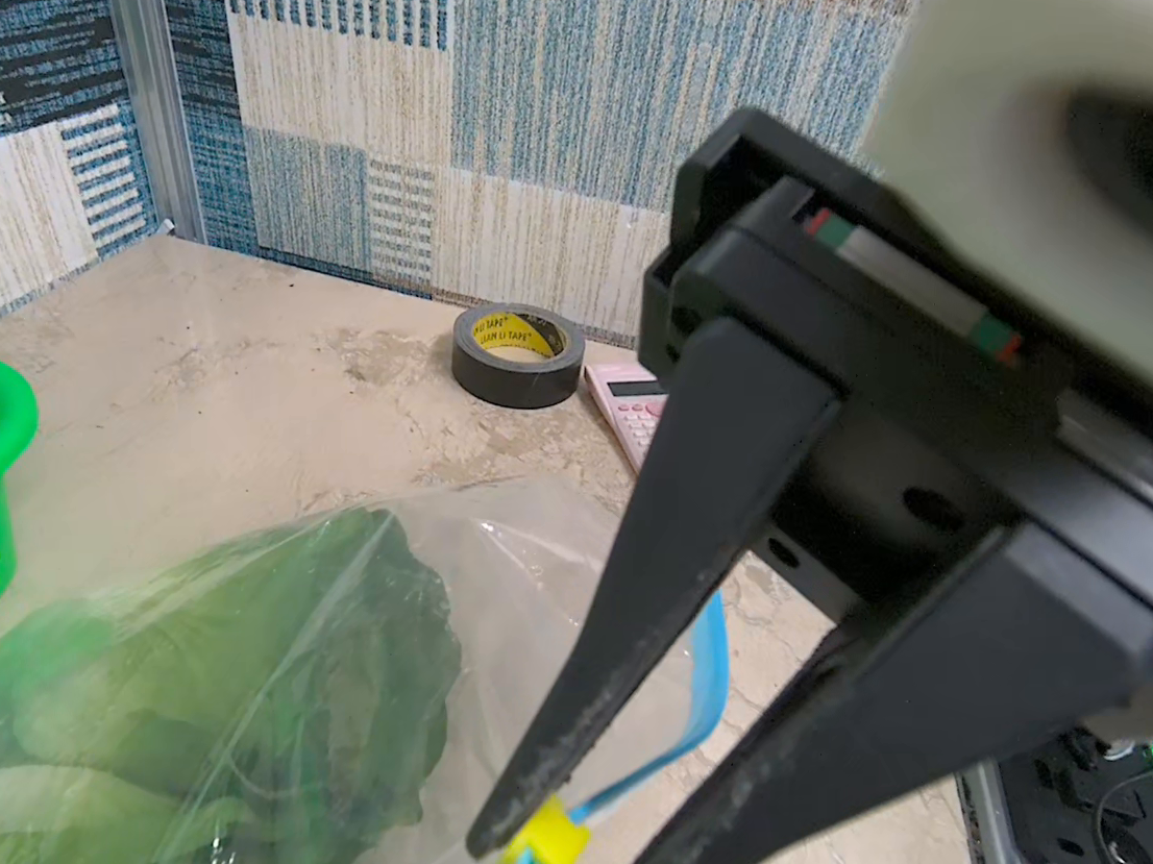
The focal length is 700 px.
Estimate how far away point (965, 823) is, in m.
0.335
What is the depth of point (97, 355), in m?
0.534
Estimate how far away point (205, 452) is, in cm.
46.6
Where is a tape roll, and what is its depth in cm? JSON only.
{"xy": [507, 329], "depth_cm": 58.9}
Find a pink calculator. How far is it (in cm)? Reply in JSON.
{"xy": [624, 391], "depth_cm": 55.5}
